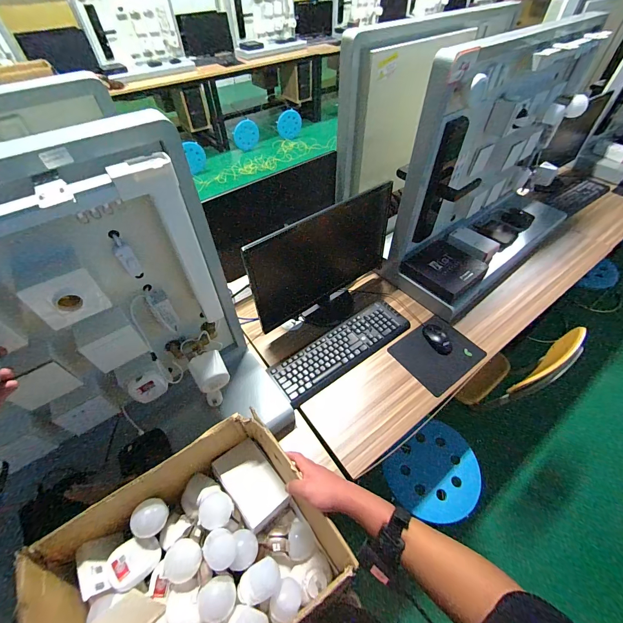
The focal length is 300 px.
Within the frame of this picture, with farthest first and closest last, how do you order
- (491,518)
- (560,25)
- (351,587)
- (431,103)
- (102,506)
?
(491,518), (560,25), (431,103), (102,506), (351,587)

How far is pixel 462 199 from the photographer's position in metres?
1.11

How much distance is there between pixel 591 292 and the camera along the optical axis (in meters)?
1.72

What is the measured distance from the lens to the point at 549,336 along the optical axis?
1.70m

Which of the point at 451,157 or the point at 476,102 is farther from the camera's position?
the point at 451,157

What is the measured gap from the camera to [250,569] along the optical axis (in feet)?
1.71

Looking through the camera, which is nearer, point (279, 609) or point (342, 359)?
point (279, 609)

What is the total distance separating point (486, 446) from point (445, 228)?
0.99m

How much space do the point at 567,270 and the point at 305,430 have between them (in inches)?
47.56

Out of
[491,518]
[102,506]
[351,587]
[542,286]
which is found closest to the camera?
[351,587]

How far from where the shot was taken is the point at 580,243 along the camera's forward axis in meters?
1.36

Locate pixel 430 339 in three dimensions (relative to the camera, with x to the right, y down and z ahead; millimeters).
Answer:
(385, 90, 988)

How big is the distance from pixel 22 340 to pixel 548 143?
5.631 feet

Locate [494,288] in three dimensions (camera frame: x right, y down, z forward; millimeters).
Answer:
(678, -85, 1131)

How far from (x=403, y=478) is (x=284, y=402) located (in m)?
0.53

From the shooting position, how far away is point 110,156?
1.370 ft

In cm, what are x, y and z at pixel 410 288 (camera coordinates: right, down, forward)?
(35.9, -8.3, 110.5)

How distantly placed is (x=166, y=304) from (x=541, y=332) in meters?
2.02

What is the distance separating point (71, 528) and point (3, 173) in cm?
52.3

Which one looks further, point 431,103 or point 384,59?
point 384,59

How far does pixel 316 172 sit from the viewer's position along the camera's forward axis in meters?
1.05

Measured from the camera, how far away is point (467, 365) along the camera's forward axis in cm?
94.1

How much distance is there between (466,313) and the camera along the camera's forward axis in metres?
1.10
